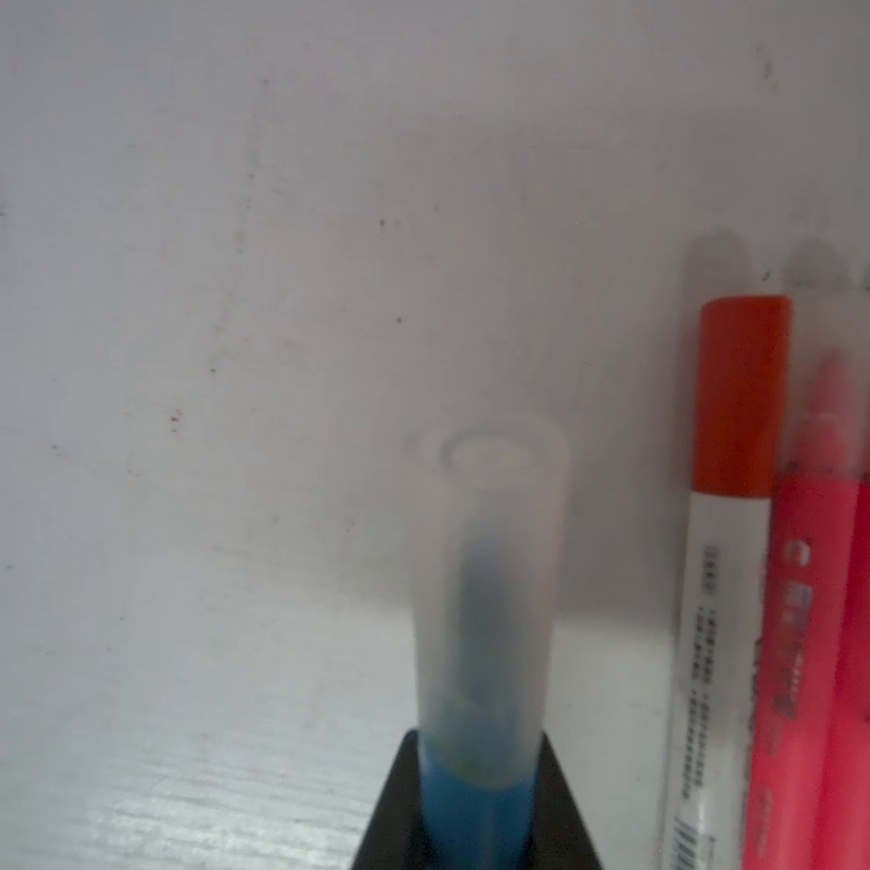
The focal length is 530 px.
Query: If the robot grabbed the white pen seen at (699,683) when it meant to grab the blue pen seen at (478,831), did it err to the right or left?
Result: Right.
Query: Which way would you flick the blue pen seen at (478,831), left or right from the camera's view, to widen its gap to the white pen seen at (699,683)?
Result: Left.
Query: Gust hitting the red cap seen at (740,386) on its centre-facing side: would it move left or right in the photo?
Result: Right.
Query: In a Cartesian frame with y pointing up over the image, would subtracting the y of the pink pen seen at (802,642) from the y of the red cap seen at (740,386) give a positive or negative number?
Result: Positive.
Query: To centre the red cap seen at (740,386) in the next shot, should the wrist yaw right or left?
Result: Right.
Query: If the gripper ignored the item closer to the image's top edge, which of the red cap seen at (740,386) or the blue pen seen at (478,831) would it pick?
Result: The blue pen.
